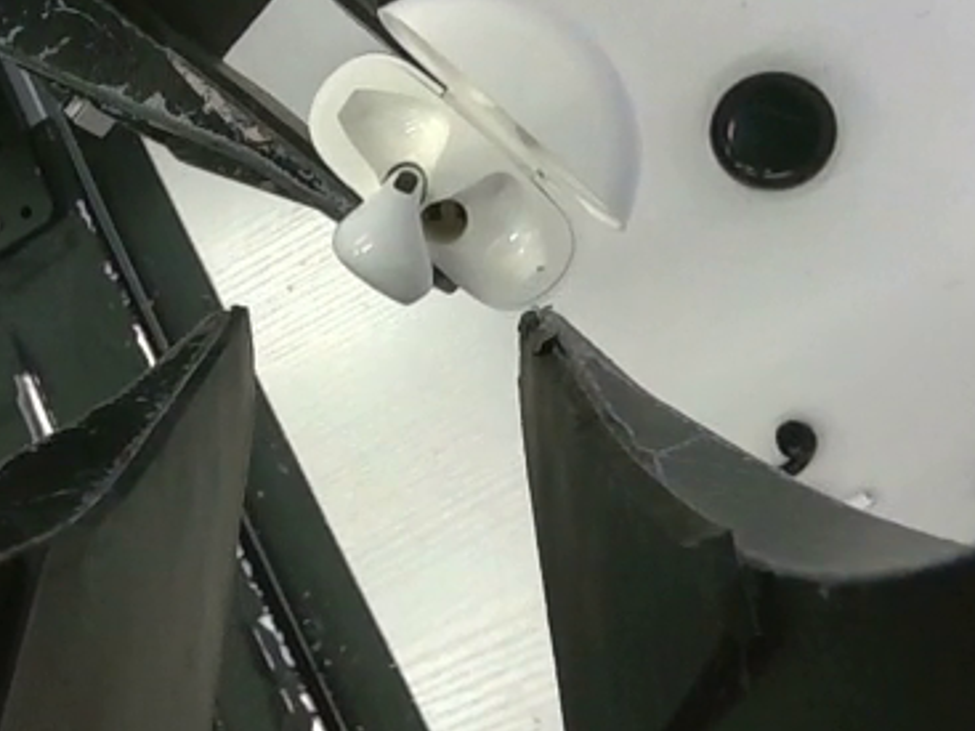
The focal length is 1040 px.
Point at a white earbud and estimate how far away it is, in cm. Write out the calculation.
Position in the image: (378, 237)
Edge pixels: (383, 182), (383, 293)
Apparent span = 293 − 182 = 111 px
Real span ≈ 1.6 cm
Distance from the camera = focal length × real span ÷ apparent span = 1040 × 1.6 ÷ 111 = 15.0 cm
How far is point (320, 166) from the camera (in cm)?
17.0
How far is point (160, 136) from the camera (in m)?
0.202
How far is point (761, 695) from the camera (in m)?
0.056
